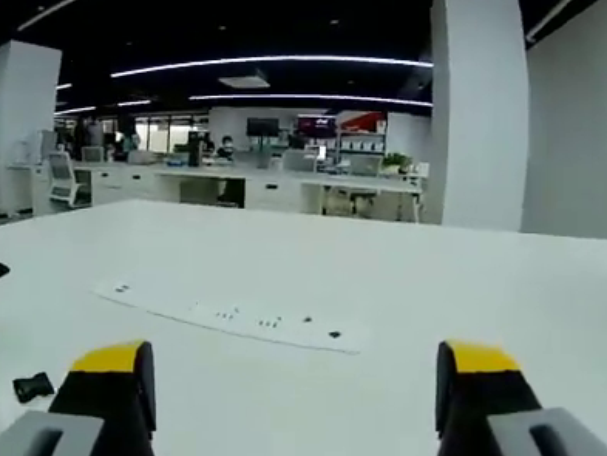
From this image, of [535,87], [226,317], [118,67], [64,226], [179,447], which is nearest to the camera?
[179,447]

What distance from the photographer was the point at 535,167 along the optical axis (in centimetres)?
292.4

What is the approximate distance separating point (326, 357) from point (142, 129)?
5403 mm

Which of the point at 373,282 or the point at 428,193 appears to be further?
the point at 428,193

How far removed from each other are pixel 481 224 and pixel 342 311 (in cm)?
223.6

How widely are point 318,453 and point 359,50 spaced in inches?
179.72

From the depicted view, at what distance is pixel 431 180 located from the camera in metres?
2.510

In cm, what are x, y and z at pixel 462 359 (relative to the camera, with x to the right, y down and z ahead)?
(4.8, 4.0, 8.4)

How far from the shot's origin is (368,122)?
4.727 metres

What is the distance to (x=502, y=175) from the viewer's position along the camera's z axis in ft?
6.817

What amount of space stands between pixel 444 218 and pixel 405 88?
3.221 meters

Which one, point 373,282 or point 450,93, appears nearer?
point 373,282

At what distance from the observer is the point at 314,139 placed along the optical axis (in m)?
4.839

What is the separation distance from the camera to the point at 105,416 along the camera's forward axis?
0.065 metres

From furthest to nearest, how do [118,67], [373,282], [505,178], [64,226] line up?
[118,67] > [505,178] > [64,226] > [373,282]

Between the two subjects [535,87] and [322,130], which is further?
[322,130]

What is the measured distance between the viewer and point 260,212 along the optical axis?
33.22 inches

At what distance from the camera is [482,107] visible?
206.8cm

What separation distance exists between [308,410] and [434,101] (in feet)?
9.386

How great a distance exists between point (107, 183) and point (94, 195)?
0.690 feet

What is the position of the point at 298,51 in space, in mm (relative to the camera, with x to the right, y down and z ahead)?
(-53, -2464, 4074)

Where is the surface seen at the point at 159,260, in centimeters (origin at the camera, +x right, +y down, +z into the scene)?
(-20.0, 4.8, 42.2)

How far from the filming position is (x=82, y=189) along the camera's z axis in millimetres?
2784
